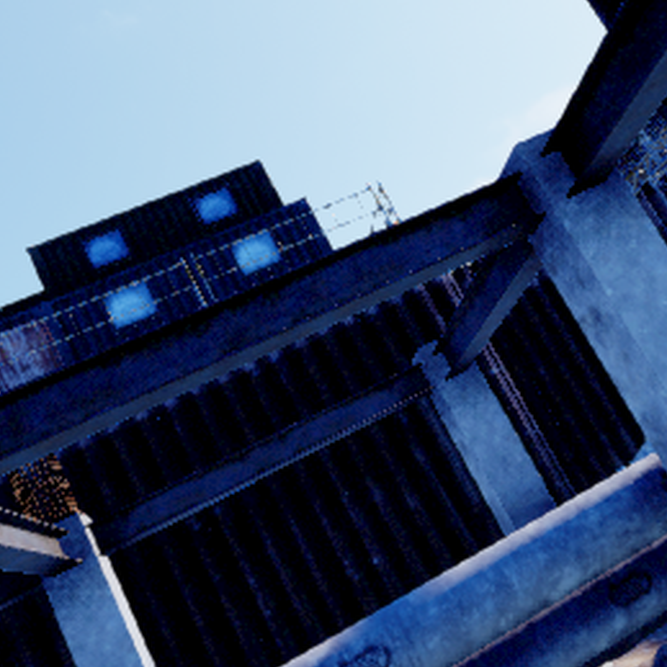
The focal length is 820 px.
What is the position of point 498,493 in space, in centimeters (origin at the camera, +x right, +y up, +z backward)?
(207, -197, -997)

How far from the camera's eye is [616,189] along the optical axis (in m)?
5.68

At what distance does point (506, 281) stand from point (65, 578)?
585cm

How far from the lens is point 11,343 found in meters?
17.7

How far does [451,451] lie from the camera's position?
1486 centimetres

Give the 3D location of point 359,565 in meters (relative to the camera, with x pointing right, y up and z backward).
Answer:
(0.52, -4.01, -14.30)

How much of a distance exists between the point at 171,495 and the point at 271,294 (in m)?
5.21

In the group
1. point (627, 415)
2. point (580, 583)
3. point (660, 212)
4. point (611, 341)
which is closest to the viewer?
point (611, 341)

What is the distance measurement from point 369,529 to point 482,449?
16.0ft

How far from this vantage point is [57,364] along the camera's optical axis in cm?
1760

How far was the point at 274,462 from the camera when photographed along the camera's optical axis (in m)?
10.3

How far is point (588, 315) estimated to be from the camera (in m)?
5.80

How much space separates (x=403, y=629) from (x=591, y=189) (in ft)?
12.3

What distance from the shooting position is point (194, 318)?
18.0 ft

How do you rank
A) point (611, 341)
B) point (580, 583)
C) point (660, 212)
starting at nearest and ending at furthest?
point (611, 341) → point (580, 583) → point (660, 212)

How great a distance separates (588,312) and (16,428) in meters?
3.85

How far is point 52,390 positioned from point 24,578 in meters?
5.30

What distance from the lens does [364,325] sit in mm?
15652

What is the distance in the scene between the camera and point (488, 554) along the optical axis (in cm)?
698

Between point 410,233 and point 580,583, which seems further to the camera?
point 580,583

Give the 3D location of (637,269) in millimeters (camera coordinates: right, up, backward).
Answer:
(2126, 446, -5495)

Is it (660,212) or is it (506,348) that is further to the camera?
(660,212)
